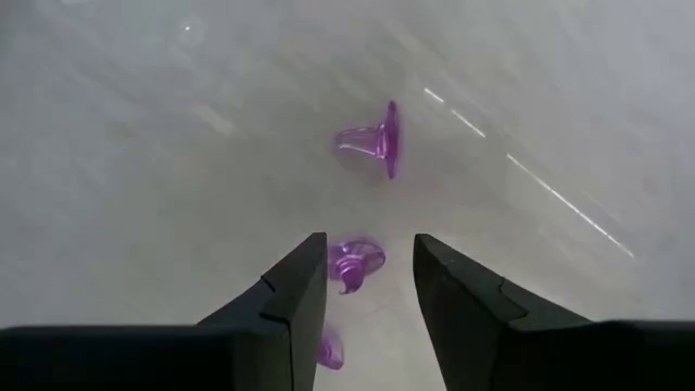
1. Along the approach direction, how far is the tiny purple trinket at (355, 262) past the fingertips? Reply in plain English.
The forward distance from the fingertips along the gripper's pointing direction to the tiny purple trinket at (355, 262) is 18 millimeters.
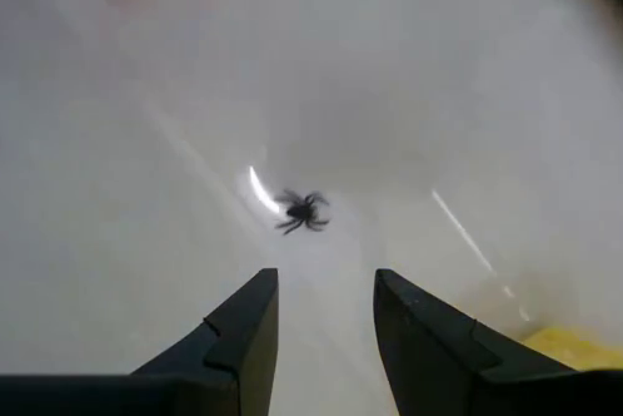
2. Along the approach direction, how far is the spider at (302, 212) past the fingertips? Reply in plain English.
The forward distance from the fingertips along the gripper's pointing direction to the spider at (302, 212) is 142 millimeters.
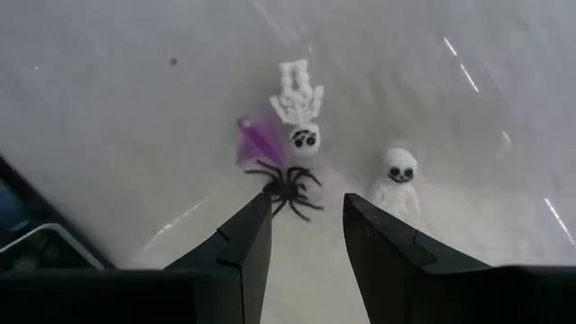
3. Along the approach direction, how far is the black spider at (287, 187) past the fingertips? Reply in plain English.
The forward distance from the fingertips along the gripper's pointing direction to the black spider at (287, 187) is 20 millimeters.
